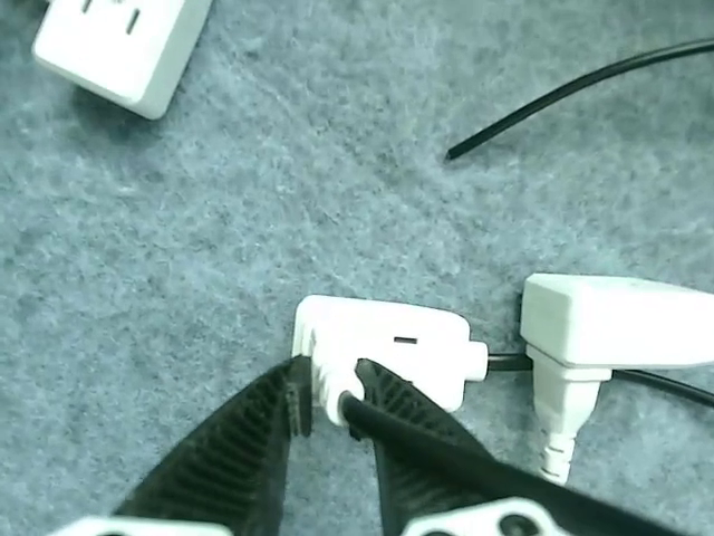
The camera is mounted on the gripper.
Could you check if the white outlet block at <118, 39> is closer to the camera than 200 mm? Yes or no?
Yes
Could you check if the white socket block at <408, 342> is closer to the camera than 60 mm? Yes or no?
No
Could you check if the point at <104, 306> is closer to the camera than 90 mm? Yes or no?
No
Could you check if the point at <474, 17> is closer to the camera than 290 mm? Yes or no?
Yes
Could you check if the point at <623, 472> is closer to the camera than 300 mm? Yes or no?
Yes
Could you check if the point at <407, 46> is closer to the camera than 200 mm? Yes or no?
Yes
